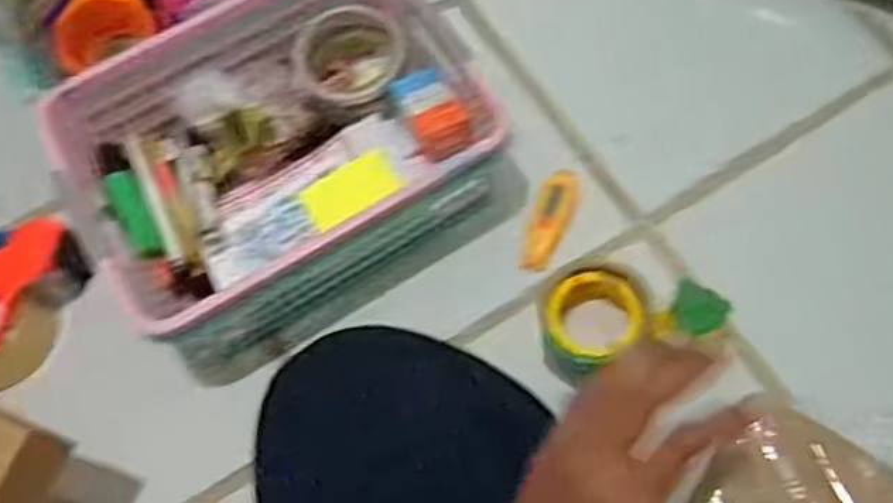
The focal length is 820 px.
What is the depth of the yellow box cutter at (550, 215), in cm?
69.5
